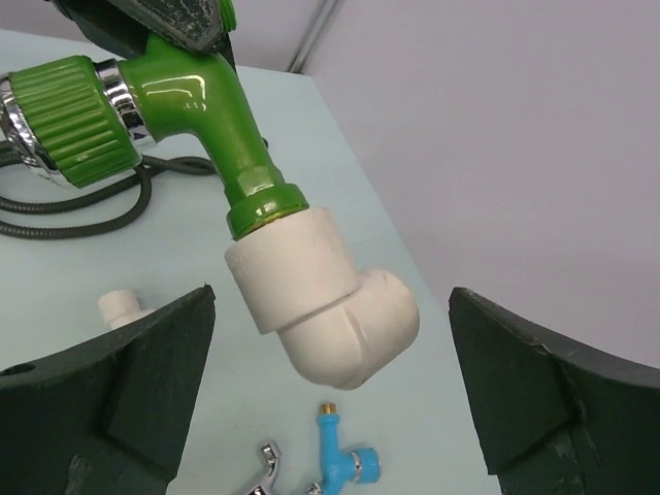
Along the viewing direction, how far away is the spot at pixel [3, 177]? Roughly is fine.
Roughly 0.46 m.
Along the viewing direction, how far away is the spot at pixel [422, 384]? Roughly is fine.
Roughly 0.61 m.
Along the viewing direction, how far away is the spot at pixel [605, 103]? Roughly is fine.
Roughly 0.49 m.
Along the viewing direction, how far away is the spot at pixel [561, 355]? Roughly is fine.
Roughly 0.08 m.
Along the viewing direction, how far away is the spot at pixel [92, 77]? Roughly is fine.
Roughly 0.12 m.
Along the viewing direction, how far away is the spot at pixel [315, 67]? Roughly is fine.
Roughly 0.88 m.
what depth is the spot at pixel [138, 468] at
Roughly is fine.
The camera is 0.09 m from the spot at pixel [138, 468].
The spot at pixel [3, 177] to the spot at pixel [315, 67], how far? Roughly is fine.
Close to 0.63 m.
